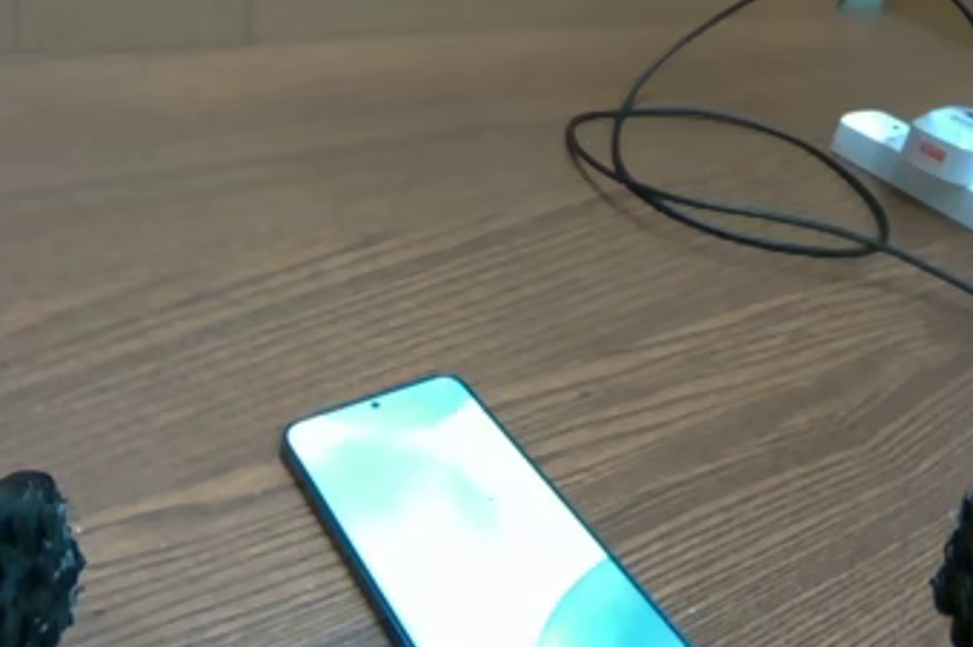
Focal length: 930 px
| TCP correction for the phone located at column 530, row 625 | right 0.1 inches and down 6.5 inches |
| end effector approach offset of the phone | 4.8 inches |
